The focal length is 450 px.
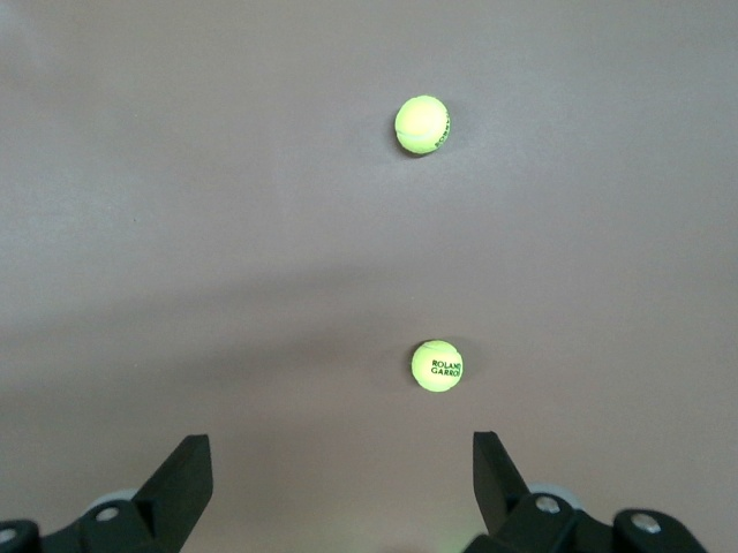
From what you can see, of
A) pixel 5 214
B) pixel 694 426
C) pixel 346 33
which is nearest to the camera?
pixel 346 33

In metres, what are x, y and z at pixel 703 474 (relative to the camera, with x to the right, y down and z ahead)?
(0.501, 0.295, 0.666)

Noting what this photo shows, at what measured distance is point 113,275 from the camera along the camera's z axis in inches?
24.47

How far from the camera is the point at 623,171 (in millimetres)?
589

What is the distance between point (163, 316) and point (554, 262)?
553mm

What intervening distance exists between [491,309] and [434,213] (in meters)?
0.157

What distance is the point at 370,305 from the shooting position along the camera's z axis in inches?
24.66

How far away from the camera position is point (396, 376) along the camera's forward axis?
644 millimetres

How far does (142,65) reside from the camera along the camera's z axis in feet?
1.877

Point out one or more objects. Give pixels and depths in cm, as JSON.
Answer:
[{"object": "lettered ball", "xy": [436, 365], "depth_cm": 57.9}, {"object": "plain ball", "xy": [422, 123], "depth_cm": 52.6}]

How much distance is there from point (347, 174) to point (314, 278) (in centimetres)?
14.8

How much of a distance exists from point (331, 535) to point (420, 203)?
1.728ft

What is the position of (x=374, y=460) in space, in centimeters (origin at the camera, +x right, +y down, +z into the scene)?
(0.4, 27.4, 66.8)

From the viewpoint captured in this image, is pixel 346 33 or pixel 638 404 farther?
pixel 638 404

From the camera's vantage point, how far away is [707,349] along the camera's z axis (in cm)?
63.1

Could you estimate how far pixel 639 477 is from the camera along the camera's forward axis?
66.9cm

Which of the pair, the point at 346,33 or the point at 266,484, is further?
the point at 266,484

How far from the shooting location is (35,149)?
591 millimetres
